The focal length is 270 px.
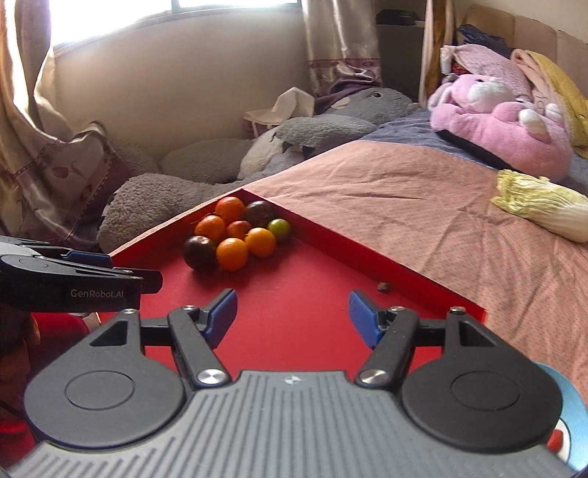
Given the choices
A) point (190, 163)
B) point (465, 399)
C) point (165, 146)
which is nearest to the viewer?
point (465, 399)

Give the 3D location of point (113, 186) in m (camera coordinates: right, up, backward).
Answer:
(-0.569, 0.140, -0.727)

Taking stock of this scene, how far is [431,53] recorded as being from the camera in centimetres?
98.4

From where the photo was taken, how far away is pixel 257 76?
122.0cm

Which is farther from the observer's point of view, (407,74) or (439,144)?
(407,74)

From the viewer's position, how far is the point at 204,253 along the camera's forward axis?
0.28 m

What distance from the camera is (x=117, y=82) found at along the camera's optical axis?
0.80 m

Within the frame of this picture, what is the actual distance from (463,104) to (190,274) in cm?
65.9

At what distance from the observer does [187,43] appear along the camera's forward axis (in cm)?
92.4

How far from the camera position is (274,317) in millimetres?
245

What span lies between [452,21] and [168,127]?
1411 millimetres

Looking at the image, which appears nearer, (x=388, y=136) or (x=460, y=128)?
(x=460, y=128)

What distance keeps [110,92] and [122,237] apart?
65.7cm

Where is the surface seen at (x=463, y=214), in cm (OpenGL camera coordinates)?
(24.4, 2.5, -34.1)

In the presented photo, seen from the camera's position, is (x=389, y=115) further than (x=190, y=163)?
Yes

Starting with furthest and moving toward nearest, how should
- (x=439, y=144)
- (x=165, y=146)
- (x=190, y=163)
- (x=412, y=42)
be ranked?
(x=412, y=42) > (x=165, y=146) > (x=190, y=163) > (x=439, y=144)

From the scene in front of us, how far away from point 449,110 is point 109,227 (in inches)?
34.46

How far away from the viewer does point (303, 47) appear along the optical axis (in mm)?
1299

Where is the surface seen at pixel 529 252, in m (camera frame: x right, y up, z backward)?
(0.319, -0.029, -0.270)

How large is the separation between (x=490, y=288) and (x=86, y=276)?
353 mm

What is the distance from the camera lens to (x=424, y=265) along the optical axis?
281 mm

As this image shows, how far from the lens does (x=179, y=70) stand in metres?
0.96

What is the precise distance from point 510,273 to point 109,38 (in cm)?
134.2
